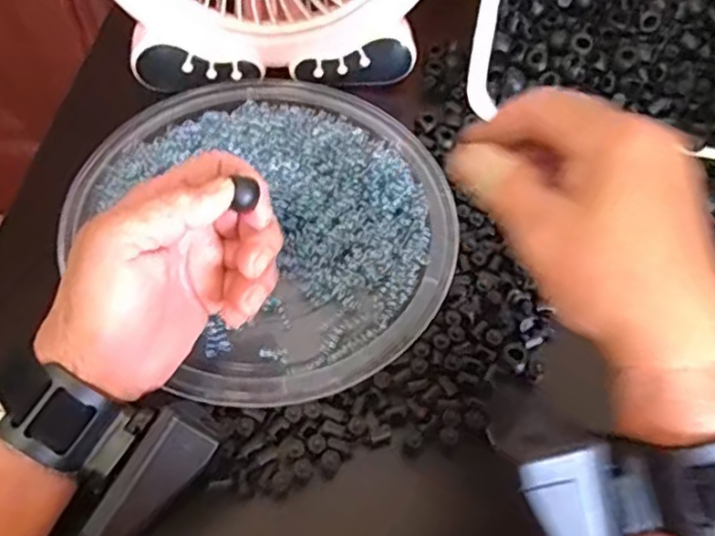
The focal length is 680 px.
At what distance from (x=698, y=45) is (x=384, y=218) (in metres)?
0.265

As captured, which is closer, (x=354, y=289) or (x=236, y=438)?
(x=236, y=438)

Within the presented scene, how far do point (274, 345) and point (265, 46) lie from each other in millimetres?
219

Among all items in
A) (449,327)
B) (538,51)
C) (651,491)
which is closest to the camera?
(651,491)

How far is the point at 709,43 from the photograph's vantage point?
48.8 centimetres

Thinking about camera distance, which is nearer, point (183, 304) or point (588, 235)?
point (588, 235)

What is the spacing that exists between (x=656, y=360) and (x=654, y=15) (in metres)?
0.332

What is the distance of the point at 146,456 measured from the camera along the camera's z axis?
30.0 cm

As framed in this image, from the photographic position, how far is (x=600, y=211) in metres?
0.245

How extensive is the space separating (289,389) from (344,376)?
0.031m

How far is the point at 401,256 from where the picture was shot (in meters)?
0.416

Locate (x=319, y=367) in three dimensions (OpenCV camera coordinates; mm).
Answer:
(-21, 56, 379)

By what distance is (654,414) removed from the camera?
241 millimetres

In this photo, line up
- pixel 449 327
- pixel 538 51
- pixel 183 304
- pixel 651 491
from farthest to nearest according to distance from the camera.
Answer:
pixel 538 51
pixel 449 327
pixel 183 304
pixel 651 491

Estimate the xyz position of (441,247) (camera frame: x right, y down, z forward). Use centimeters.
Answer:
(5.2, -1.3, 41.8)

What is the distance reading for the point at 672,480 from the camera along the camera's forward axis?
23.7 centimetres

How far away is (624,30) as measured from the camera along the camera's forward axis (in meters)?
0.469

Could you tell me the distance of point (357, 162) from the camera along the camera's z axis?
1.439ft

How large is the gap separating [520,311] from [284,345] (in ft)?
0.461

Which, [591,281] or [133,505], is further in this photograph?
[133,505]

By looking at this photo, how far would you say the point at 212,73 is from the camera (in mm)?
476

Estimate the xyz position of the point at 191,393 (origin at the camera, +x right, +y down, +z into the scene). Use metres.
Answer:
(-0.088, 0.067, 0.358)

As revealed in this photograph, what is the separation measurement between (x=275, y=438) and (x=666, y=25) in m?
0.388
